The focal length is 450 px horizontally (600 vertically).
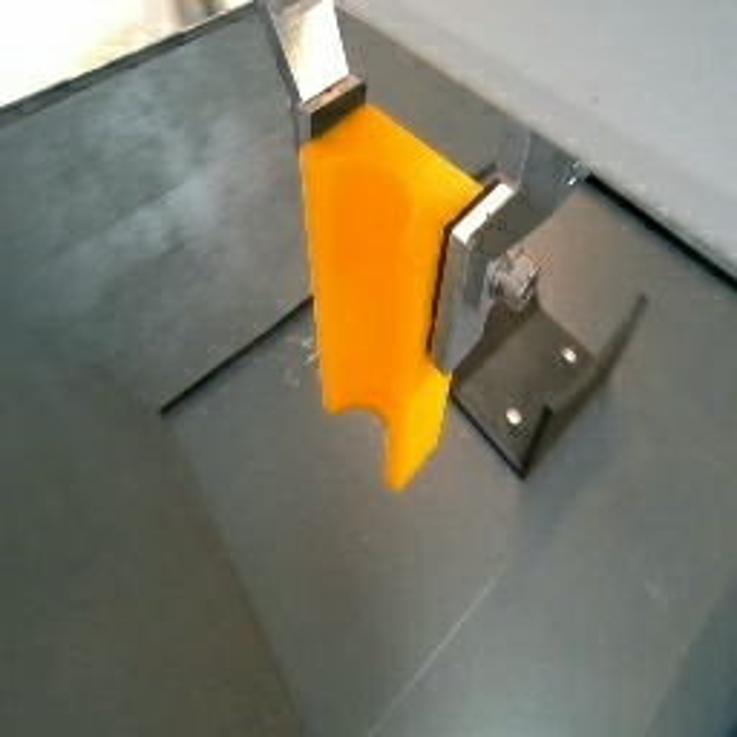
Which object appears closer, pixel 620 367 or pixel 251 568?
pixel 251 568

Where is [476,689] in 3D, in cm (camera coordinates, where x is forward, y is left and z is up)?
(28.7, -7.5, -15.3)

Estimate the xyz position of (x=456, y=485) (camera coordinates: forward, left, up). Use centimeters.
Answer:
(35.4, -7.6, -6.7)

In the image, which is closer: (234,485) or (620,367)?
(234,485)

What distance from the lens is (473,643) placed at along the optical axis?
0.300m

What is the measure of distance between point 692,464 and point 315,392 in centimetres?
31.0

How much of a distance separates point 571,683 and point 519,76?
30.6cm

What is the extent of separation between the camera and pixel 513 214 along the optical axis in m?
0.101

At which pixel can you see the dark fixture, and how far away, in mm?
(548, 361), 398 mm

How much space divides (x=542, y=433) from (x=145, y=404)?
312mm

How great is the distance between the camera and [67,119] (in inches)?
13.91

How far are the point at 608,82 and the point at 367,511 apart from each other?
0.306 metres

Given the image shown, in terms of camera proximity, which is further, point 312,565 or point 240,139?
point 240,139

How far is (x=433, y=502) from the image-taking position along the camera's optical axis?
34.7 cm

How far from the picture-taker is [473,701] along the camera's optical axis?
0.284 metres

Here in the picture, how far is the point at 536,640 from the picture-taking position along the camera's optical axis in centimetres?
29.9

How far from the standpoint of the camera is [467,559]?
1.070 ft

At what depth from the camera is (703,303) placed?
1.427 ft
